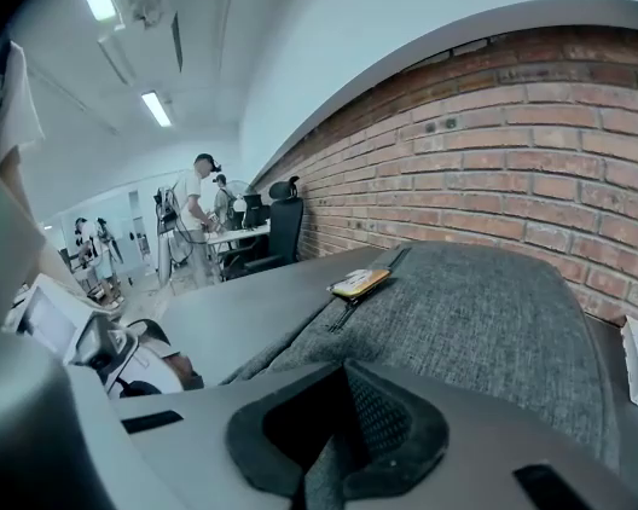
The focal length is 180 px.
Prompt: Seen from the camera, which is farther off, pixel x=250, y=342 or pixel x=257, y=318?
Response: Pixel x=257, y=318.

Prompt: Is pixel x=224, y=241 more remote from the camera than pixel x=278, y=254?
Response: Yes.

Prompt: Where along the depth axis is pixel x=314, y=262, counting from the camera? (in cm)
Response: The camera is 67.9 cm from pixel x=314, y=262.

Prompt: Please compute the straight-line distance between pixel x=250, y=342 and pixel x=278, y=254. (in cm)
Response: Approximately 116.6 cm.

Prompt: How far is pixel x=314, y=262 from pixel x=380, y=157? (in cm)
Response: I get 50.0 cm.

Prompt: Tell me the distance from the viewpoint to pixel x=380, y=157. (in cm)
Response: Its depth is about 67.4 cm.

